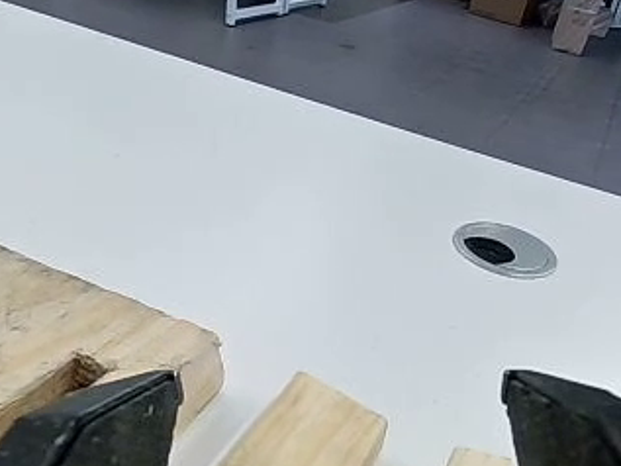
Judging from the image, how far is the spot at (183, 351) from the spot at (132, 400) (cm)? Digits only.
11.4
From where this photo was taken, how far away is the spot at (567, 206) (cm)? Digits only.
38.9
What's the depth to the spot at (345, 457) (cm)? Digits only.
16.4
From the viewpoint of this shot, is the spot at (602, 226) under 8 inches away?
nope
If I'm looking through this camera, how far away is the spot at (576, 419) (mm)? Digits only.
68
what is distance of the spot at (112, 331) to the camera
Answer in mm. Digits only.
193
